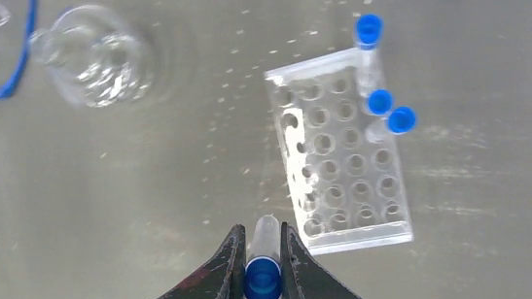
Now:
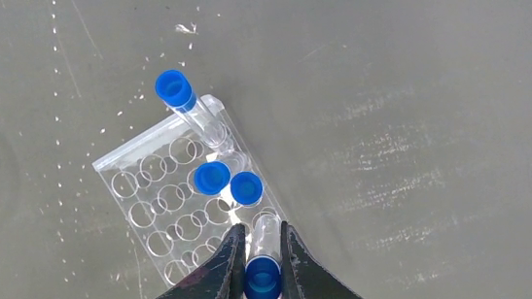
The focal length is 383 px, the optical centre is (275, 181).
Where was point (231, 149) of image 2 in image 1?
hidden
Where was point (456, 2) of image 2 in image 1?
out of view
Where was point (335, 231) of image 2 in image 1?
[434, 189]
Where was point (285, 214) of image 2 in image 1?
[398, 162]
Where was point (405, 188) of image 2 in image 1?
[508, 172]
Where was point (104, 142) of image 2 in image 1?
[271, 61]
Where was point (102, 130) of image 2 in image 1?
[273, 51]
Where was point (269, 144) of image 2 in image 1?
[405, 101]
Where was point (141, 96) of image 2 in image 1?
[314, 32]
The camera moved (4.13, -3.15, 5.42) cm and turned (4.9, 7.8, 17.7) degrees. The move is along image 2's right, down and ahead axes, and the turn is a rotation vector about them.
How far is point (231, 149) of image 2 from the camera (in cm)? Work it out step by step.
Same point in image 1: hidden, so can't triangulate
Depth ≈ 23.5 cm
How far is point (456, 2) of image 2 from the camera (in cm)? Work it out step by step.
Same point in image 1: out of view, so can't triangulate
Depth ≈ 22.3 cm
